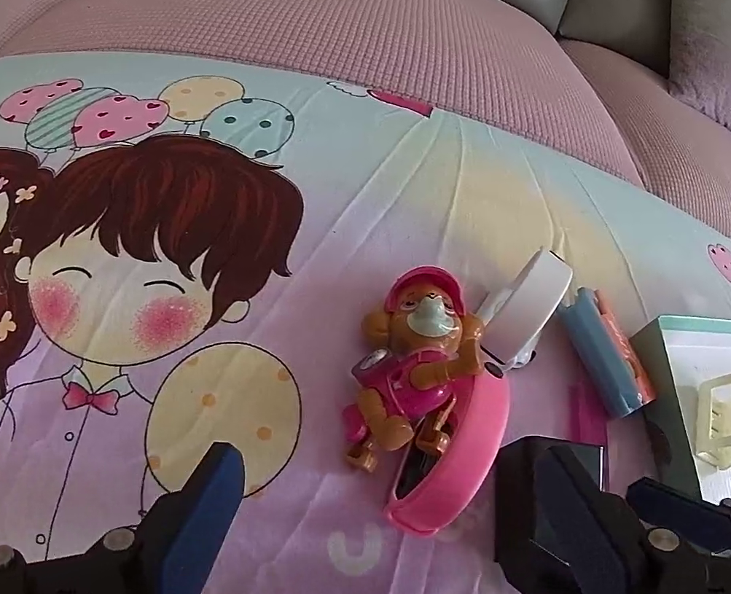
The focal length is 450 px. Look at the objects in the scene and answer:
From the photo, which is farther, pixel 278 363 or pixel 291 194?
pixel 291 194

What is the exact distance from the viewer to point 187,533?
0.245 ft

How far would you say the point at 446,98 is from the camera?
1.212 ft

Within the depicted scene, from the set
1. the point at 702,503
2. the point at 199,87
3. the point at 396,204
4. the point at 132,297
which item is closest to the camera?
the point at 702,503

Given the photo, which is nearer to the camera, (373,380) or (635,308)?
(373,380)

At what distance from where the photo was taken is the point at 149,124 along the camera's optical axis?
0.238m

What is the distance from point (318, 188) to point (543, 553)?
0.201 metres

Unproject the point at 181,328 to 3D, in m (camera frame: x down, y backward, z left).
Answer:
(0.012, -0.175, 0.077)

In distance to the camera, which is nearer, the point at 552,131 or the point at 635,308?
the point at 635,308

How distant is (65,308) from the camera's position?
165mm

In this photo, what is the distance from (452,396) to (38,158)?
0.256 m

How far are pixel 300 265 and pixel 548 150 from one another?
24.8 cm

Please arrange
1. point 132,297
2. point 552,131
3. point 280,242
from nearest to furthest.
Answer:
1. point 132,297
2. point 280,242
3. point 552,131

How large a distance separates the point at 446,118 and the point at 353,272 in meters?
0.178

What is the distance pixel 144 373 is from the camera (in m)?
0.162

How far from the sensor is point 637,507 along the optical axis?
0.151m

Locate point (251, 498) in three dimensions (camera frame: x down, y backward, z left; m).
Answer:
(0.072, -0.147, 0.042)

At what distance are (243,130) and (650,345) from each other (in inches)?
10.36

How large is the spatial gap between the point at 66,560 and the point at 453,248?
0.218 metres

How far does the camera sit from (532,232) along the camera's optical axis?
260 millimetres

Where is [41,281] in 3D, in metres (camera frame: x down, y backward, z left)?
(-0.010, -0.166, 0.149)

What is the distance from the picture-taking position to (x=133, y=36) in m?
0.329

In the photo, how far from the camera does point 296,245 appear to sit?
211 millimetres
